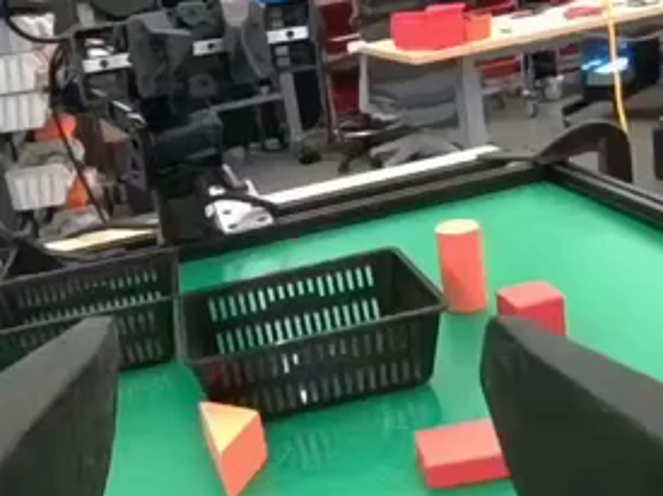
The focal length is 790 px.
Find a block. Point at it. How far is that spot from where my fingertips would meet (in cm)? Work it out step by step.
Where the fingertips would meet: at (300, 347), depth ≈ 10.9 cm
Block: at (459, 446), depth ≈ 36.4 cm
Forward = object depth - fingertip depth = 36.4 - 10.9 = 25.5 cm
Right of the fingertips ≈ 9.9 cm
Down from the fingertips ≈ 9.0 cm
Distance = √(forward² + right² + down²) = √(25.5² + 9.9² + 9.0²) = 28.8 cm
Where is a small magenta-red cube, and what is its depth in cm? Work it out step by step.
Pixel: (529, 297)
Edge pixels: (499, 290), (565, 313)
Span in pixels = √((565 - 499)² + (313 - 290)²) = 70 px
Actual span ≈ 3.9 cm
Distance = focal length × actual span / span in pixels = 790 × 3.9 / 70 = 44.0 cm
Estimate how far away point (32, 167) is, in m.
2.744
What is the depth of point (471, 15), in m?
2.401
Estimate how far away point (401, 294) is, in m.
0.502
